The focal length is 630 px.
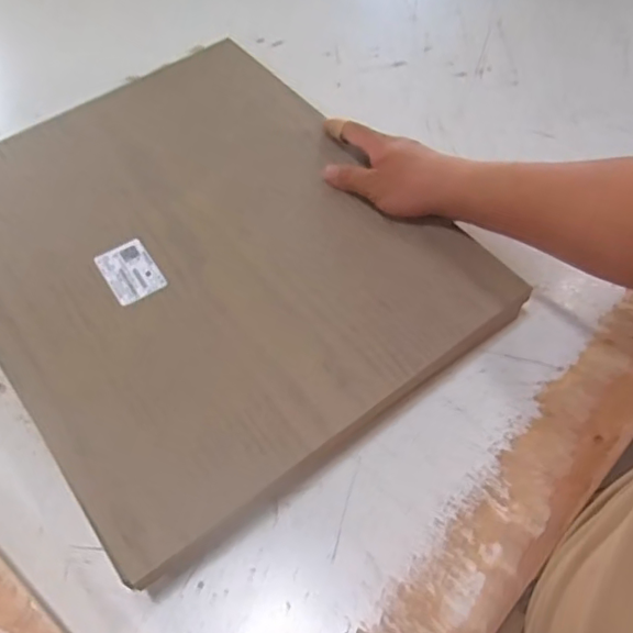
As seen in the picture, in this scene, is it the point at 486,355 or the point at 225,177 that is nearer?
the point at 486,355

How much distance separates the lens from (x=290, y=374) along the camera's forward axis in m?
0.47

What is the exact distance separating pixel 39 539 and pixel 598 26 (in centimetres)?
77.0

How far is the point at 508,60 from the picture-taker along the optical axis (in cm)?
71.4

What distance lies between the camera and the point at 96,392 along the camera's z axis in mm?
467

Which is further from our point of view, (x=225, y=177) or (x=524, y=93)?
(x=524, y=93)

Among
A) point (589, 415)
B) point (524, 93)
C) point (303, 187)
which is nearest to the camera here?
point (589, 415)

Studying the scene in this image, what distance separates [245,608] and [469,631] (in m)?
0.15

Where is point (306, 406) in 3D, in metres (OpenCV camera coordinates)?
(-0.007, 0.065, 0.456)

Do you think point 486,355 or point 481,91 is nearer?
point 486,355

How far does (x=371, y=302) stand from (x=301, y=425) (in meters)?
0.12

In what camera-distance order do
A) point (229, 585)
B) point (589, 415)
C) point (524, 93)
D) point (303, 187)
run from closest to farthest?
point (229, 585) → point (589, 415) → point (303, 187) → point (524, 93)

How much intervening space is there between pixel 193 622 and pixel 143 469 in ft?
0.35

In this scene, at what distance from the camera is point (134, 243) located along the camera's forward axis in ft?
1.80

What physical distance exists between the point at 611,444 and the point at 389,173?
0.28 metres

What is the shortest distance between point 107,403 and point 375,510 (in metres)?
0.21

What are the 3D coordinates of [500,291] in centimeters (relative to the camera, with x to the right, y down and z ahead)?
(14.7, -1.9, 50.0)

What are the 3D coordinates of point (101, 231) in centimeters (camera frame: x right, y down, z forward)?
(-18.2, -7.1, 55.8)

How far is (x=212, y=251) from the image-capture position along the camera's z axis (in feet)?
1.77

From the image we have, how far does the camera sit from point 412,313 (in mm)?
494

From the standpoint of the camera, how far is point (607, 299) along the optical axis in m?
0.53

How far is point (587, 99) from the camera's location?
26.36 inches

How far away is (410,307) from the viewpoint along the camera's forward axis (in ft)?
1.63
